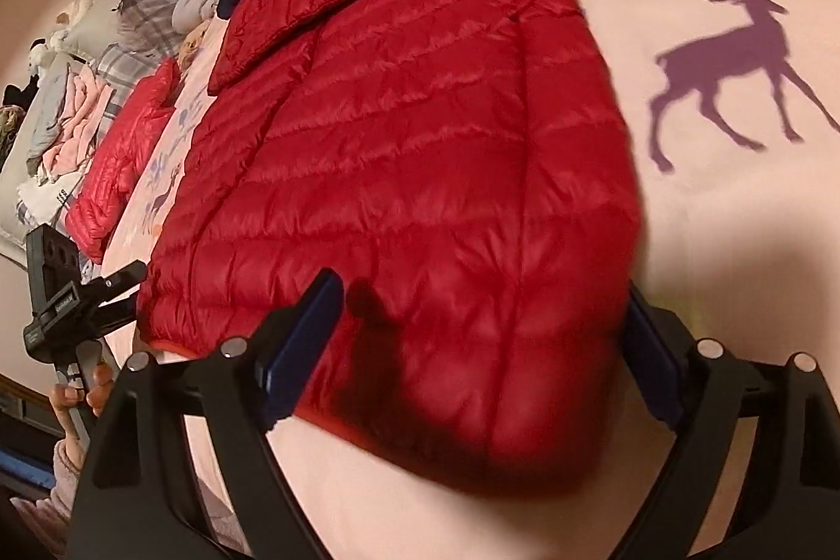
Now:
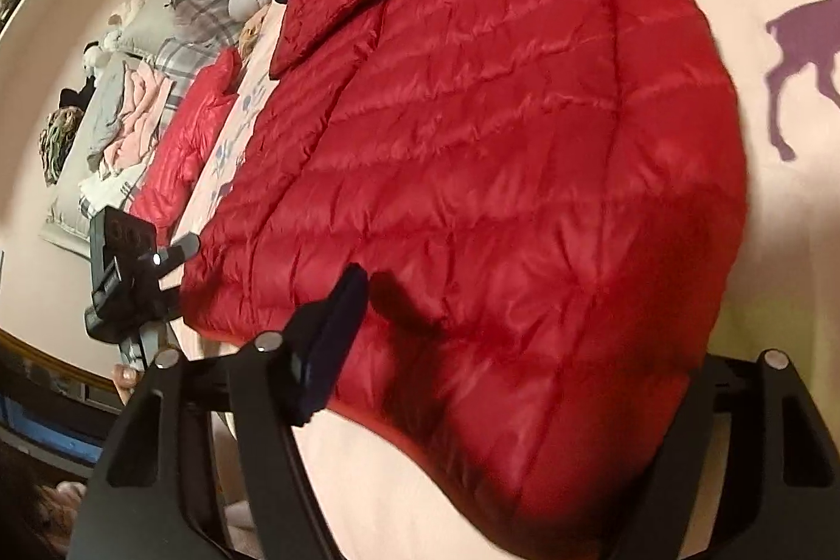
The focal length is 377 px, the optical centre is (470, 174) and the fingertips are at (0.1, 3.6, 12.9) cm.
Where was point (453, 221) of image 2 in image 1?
[374, 226]
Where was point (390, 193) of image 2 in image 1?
[318, 202]
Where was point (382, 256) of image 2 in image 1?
[311, 256]
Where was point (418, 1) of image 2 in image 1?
[351, 29]
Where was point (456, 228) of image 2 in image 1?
[379, 232]
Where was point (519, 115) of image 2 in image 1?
[436, 137]
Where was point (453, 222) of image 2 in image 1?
[374, 227]
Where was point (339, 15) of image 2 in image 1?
[277, 37]
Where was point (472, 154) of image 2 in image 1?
[394, 169]
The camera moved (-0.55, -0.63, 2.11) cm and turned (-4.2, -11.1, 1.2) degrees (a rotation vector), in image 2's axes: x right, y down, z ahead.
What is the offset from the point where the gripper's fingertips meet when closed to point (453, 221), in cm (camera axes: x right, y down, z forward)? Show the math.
Same point in image 1: (374, 226)
Lens distortion: small
With the camera's turn undone = (374, 226) rotated by (4.2, 11.1, -1.2) degrees = (450, 198)
Parallax in y = 198 − 221 = -23 px
Pixels from centre = 198 − 174 = 24 px
Depth = (focal length × move down − pixels from centre × move ahead) / parallax = (377 × (-0.63) − 24 × 2.11) / (-23) = (-237.51 − 50.64) / (-23) = -288.15 / (-23) = 12.5 cm
Right of the camera = (x − centre x) × depth / focal length = (453 − 470) × 12.5 / 377 = -0.6 cm
Down from the camera = (y − centre y) × depth / focal length = (221 − 174) × 12.5 / 377 = 1.6 cm
Offset = (right, down, depth) − fingertips = (-0.6, 1.6, 12.5) − (0.1, 3.6, 12.9) = (-0.7, -2.0, -0.4) cm
If I closed now, would that point be between the fingertips? no
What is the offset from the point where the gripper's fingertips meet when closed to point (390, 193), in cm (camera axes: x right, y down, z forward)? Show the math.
Same point in image 1: (318, 202)
Lens distortion: small
With the camera's turn undone = (318, 202) rotated by (4.2, 11.1, -1.2) degrees = (398, 176)
Parallax in y = 176 − 193 = -17 px
Pixels from centre = 176 − 174 = 2 px
Depth = (focal length × move down − pixels from centre × move ahead) / parallax = (377 × (-0.63) − 2 × 2.11) / (-17) = (-237.51 − 4.22) / (-17) = -241.73 / (-17) = 14.2 cm
Right of the camera = (x − centre x) × depth / focal length = (390 − 470) × 14.2 / 377 = -3.0 cm
Down from the camera = (y − centre y) × depth / focal length = (193 − 174) × 14.2 / 377 = 0.7 cm
Offset = (right, down, depth) − fingertips = (-3.0, 0.7, 14.2) − (0.1, 3.6, 12.9) = (-3.1, -2.9, 1.3) cm
If I closed now, would that point be between the fingertips? no
